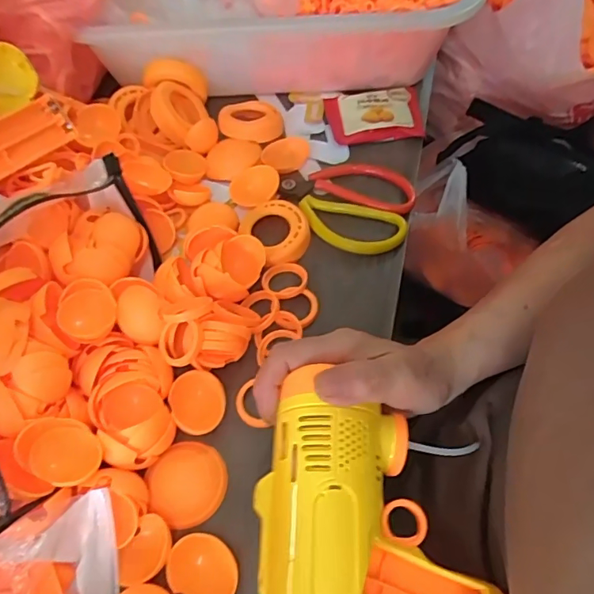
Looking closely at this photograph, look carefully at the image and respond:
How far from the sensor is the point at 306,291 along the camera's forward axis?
1.237ft

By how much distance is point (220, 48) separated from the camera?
440mm

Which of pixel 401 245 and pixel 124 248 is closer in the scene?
pixel 124 248

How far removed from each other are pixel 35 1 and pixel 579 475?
0.49 meters

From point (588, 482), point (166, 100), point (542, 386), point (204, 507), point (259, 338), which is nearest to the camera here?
point (588, 482)

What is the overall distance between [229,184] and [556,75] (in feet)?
1.51

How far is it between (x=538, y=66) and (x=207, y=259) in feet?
1.69

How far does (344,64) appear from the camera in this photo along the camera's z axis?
1.510 ft

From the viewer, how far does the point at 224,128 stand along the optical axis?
1.488 ft

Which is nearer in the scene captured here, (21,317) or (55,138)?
(21,317)

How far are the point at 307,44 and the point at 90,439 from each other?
35.6cm

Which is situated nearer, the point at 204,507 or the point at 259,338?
the point at 204,507

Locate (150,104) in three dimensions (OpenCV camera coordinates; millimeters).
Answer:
(-129, -166, 451)

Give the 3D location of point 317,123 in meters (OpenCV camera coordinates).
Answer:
(0.019, -0.160, 0.477)

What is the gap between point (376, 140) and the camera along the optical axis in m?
0.46

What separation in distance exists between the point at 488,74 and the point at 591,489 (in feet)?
2.17

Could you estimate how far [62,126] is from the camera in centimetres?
38.5

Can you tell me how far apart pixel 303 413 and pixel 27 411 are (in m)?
0.17

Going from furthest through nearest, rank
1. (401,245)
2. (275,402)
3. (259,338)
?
(401,245) → (259,338) → (275,402)

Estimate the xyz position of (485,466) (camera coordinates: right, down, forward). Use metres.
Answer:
(0.113, 0.103, 0.286)

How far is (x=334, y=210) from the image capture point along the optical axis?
42.2 cm

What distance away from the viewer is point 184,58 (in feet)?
1.49

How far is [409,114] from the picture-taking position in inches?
18.28
